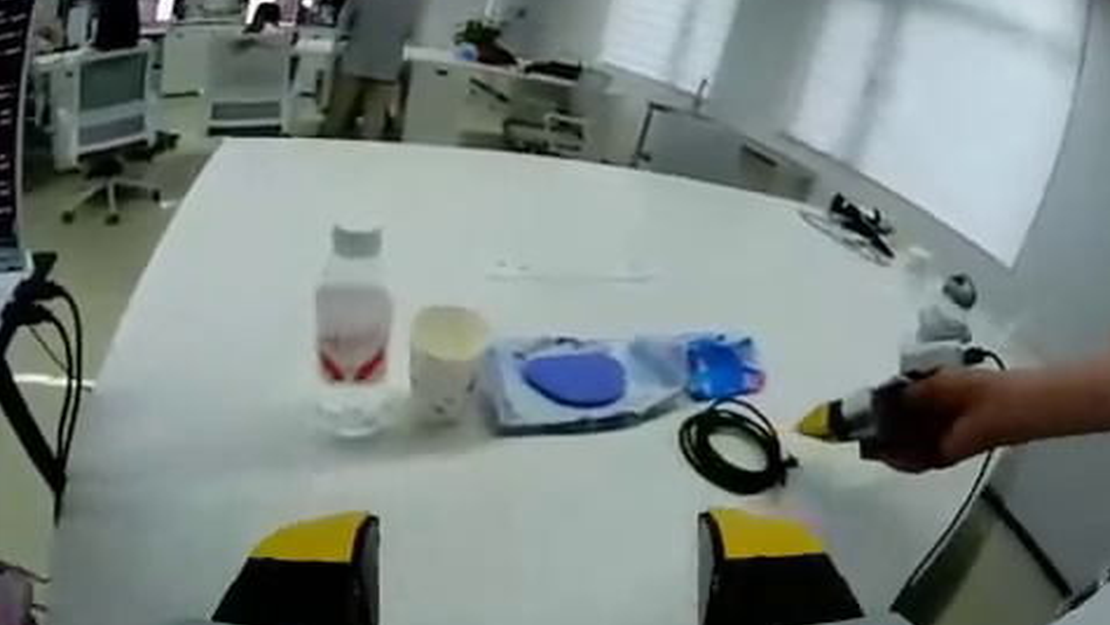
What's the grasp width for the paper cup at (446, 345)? 5.5 cm
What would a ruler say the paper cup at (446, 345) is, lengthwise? 9.4 cm
